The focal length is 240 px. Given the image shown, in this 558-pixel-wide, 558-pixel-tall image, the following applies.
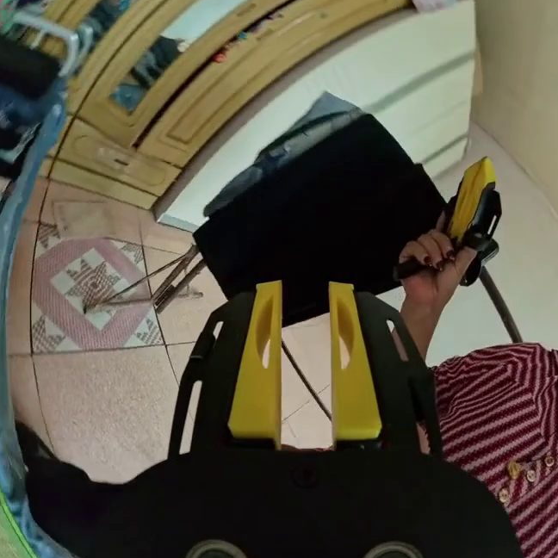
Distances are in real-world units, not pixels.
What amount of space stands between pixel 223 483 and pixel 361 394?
0.156ft

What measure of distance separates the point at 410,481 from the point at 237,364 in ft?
0.21

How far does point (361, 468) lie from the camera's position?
0.142 ft

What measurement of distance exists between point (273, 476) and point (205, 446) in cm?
2.2

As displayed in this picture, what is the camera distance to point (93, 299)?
984 mm

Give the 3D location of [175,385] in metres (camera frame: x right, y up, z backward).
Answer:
(-0.561, -0.549, -1.146)

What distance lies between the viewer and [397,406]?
6.1 cm

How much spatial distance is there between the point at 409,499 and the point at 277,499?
0.099 ft

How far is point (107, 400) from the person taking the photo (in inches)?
31.68

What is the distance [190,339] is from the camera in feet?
4.74

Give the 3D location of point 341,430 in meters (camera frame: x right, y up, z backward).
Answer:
(0.017, -0.043, -0.059)

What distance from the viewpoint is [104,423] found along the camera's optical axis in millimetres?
734

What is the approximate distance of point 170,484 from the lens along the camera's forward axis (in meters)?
0.04

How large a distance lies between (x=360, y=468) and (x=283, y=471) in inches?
0.71

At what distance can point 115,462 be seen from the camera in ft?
2.16

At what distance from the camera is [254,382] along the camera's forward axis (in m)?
0.07

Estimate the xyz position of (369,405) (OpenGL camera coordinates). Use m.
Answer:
(0.027, -0.038, -0.063)
